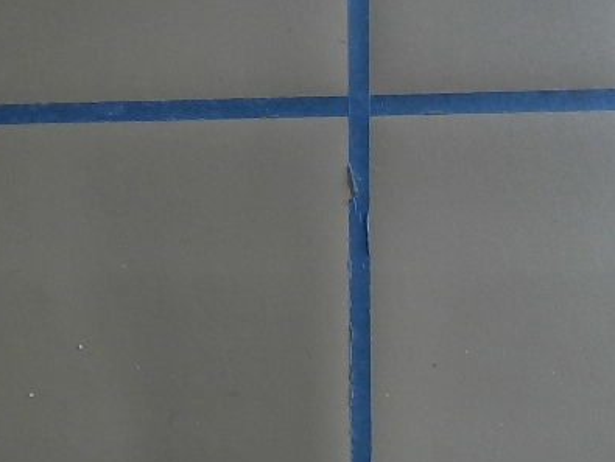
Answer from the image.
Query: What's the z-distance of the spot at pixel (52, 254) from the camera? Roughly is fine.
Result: 37 centimetres.
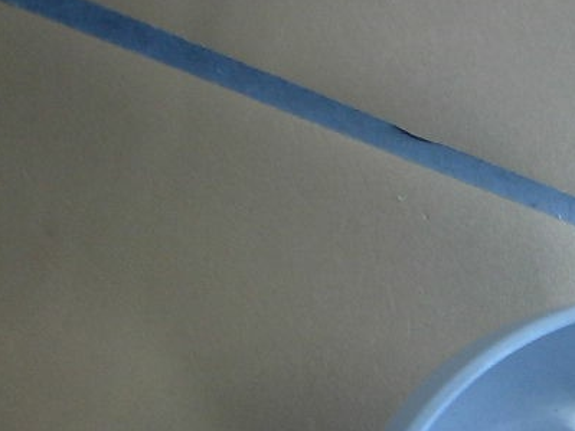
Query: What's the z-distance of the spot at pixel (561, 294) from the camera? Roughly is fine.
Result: 24 centimetres.
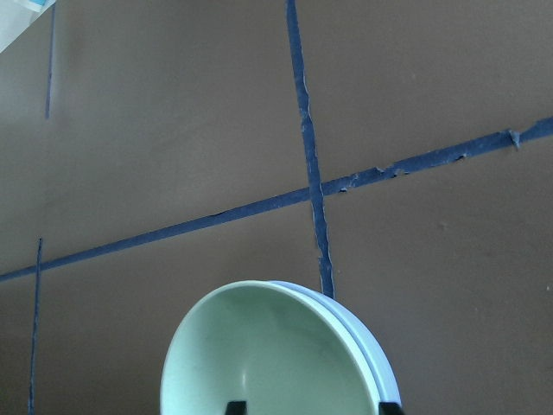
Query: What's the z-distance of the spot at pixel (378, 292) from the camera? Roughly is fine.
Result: 26 centimetres.
